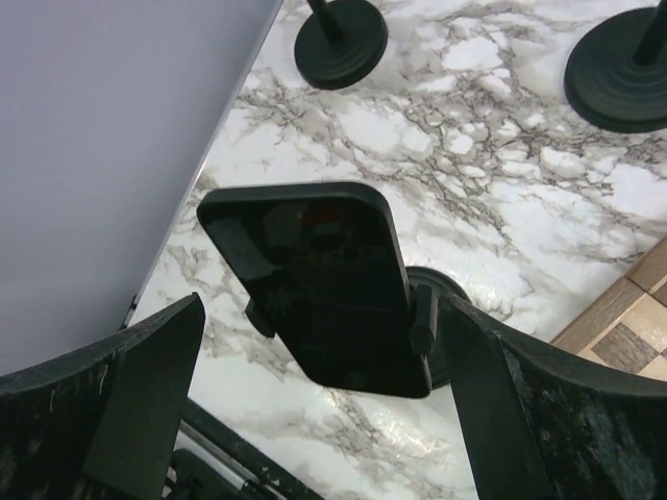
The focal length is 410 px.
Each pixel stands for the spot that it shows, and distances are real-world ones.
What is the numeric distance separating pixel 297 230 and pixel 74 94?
0.39 metres

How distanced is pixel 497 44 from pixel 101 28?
1.308ft

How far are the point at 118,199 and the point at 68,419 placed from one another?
46.9 centimetres

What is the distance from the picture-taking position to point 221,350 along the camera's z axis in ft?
1.48

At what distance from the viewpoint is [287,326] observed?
19.3 centimetres

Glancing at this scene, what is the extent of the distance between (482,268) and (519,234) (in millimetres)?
44

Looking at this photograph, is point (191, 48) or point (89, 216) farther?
point (191, 48)

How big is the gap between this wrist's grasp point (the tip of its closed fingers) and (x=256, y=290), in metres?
0.04

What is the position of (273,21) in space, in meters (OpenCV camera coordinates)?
(-0.083, -0.307, 0.539)

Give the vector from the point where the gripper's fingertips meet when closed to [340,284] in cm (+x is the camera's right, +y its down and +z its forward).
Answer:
(0.8, -0.7, 0.9)

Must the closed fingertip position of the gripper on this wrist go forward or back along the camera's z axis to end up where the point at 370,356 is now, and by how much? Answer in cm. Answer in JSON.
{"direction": "forward", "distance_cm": 4.5}

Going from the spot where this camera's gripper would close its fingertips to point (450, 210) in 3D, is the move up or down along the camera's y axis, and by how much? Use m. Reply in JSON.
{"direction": "up", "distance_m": 0.059}

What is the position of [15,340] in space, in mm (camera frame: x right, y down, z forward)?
(-352, 96, 443)

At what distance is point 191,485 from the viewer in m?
0.42

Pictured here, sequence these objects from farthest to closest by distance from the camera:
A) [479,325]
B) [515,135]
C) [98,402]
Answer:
1. [515,135]
2. [479,325]
3. [98,402]

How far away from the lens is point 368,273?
0.487ft

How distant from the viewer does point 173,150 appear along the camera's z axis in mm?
525

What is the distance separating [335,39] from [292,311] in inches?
15.19

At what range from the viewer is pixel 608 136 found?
0.35 metres

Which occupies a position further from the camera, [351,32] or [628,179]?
[351,32]

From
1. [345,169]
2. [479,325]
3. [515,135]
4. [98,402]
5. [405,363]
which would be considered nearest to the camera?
[98,402]

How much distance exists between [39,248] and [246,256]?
15.33 inches

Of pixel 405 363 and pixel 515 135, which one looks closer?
pixel 405 363

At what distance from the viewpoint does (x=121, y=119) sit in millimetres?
455

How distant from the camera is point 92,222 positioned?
468mm

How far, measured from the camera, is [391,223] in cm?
13.2

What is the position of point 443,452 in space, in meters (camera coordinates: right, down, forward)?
(0.091, 0.171, 0.346)
